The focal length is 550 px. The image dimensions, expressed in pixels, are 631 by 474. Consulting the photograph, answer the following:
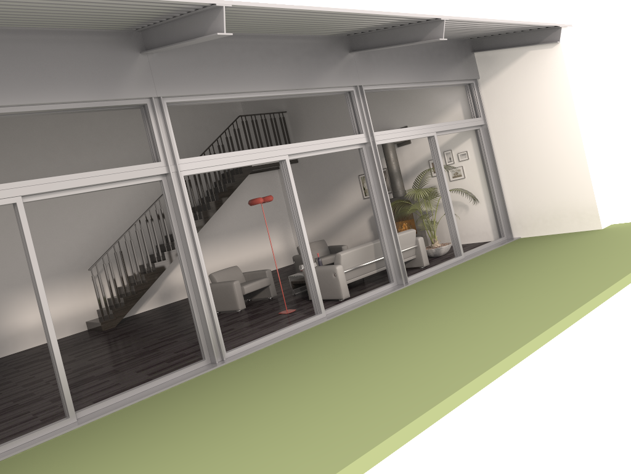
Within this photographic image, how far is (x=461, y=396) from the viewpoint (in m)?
3.86

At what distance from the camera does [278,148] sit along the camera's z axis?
7.11 meters

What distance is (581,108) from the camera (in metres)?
9.17

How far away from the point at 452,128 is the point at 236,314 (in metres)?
4.93

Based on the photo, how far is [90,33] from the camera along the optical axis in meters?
5.71

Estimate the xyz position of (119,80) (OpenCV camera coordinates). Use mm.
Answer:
(-2095, -1442, 5828)

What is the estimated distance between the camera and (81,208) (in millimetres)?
11978

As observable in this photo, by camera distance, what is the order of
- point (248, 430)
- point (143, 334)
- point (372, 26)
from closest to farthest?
1. point (248, 430)
2. point (372, 26)
3. point (143, 334)

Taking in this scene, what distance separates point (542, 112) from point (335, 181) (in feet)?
18.3

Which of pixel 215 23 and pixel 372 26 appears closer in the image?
pixel 215 23

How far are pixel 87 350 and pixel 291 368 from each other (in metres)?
5.31

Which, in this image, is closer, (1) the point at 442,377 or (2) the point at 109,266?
(1) the point at 442,377

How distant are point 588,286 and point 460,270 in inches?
109

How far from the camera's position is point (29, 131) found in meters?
12.4

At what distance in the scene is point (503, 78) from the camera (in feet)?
32.4

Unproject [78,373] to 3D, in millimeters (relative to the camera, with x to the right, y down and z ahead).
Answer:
(-3250, 2154, 7491)

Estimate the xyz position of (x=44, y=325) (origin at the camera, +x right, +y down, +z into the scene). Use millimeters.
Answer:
(-2578, 1043, 5198)

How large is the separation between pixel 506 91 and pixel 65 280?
9630 mm

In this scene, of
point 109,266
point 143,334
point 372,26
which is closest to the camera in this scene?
point 372,26

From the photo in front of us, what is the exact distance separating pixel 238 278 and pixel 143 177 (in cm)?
456

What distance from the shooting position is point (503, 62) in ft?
32.2

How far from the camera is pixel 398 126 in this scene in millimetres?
11889

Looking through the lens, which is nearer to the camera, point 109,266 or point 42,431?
point 42,431
